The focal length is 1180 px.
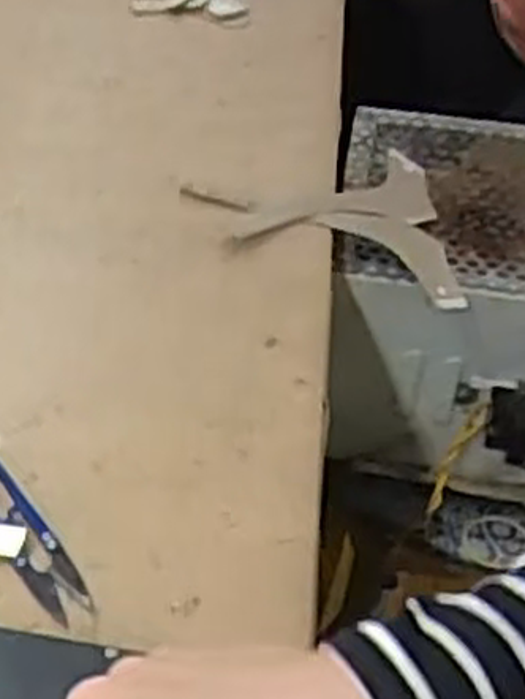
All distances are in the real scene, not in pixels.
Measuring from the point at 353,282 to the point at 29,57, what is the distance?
317mm

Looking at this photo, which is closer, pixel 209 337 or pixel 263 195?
pixel 209 337

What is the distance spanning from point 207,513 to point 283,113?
38.2cm

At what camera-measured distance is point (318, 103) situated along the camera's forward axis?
32.78 inches

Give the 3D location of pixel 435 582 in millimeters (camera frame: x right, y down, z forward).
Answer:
(112, 152, 776)

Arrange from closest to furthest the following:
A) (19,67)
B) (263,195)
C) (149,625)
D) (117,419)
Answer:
(149,625) → (117,419) → (263,195) → (19,67)

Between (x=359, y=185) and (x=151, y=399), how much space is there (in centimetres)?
25.3

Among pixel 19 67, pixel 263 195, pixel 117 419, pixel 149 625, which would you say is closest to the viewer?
pixel 149 625

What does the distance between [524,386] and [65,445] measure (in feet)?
1.033

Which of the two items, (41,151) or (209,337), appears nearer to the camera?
(209,337)

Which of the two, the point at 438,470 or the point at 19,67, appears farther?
the point at 19,67

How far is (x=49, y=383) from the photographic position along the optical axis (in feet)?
1.948

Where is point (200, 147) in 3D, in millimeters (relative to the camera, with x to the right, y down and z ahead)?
(-40, -129, 754)

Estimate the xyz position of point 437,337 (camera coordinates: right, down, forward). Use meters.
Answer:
(0.106, -0.007, 0.725)

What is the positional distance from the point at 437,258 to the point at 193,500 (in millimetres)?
269

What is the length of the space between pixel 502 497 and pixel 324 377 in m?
0.234

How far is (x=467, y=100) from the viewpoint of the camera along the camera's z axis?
128.9 centimetres

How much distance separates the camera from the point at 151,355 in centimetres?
61.3

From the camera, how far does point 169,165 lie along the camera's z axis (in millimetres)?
744

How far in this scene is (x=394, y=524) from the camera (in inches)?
30.36

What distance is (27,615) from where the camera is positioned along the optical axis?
0.486m

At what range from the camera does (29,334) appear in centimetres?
61.8

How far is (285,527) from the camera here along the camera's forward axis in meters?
0.530
